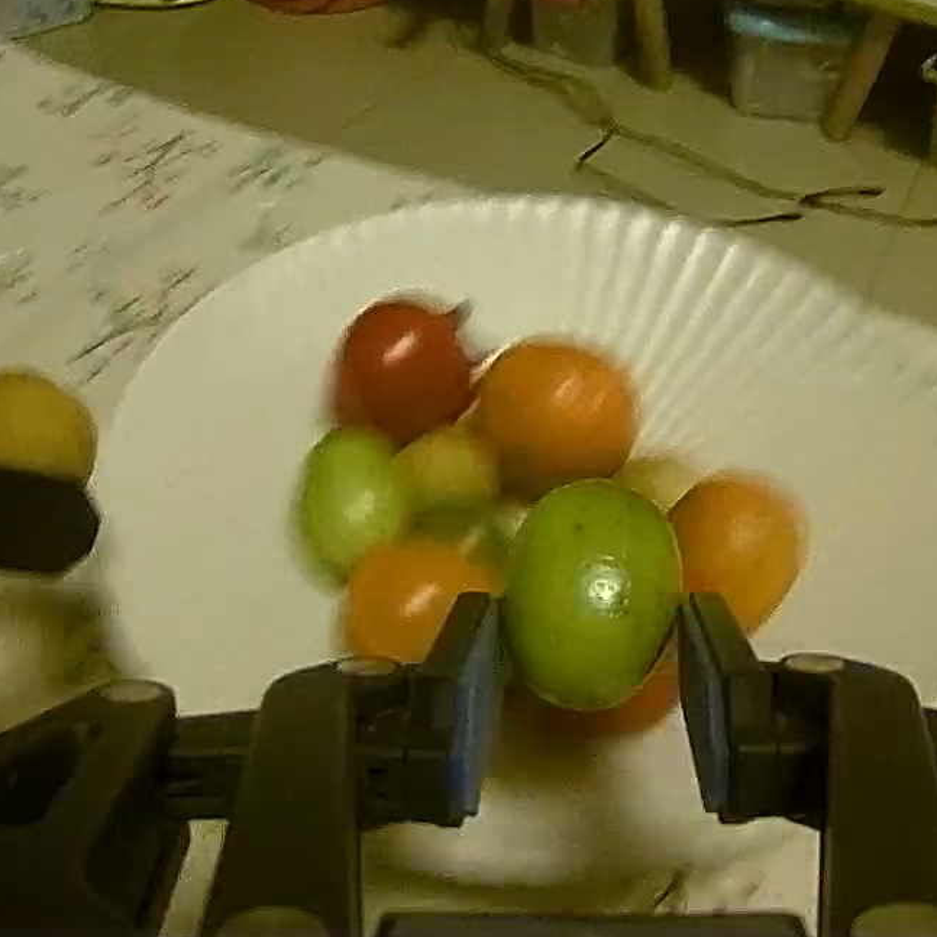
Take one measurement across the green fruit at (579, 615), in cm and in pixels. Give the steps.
Real size ≈ 3.3 cm
Edge pixels: (547, 703), (627, 487)
Apparent size = √((627 - 547)² + (703 - 487)²) = 230 px
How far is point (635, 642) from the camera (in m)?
0.141
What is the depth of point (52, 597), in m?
0.250
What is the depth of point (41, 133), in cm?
43.1
